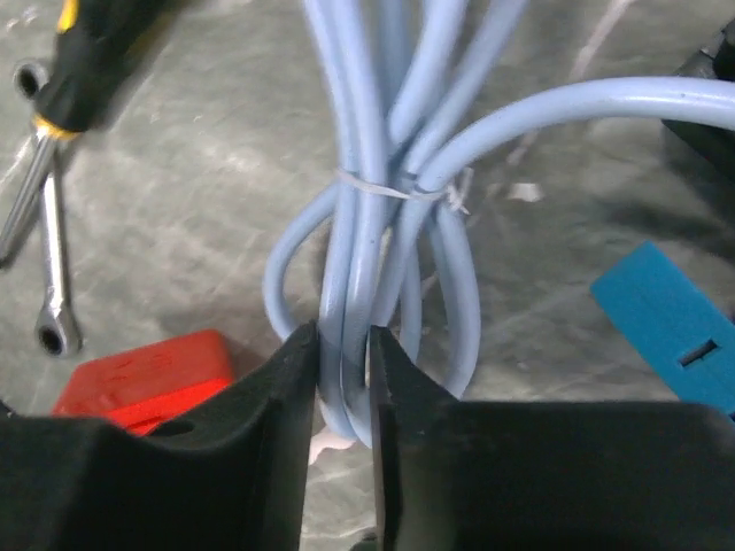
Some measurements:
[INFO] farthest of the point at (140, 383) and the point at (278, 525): The point at (140, 383).
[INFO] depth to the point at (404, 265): 140 mm.
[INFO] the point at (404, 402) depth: 86 mm.
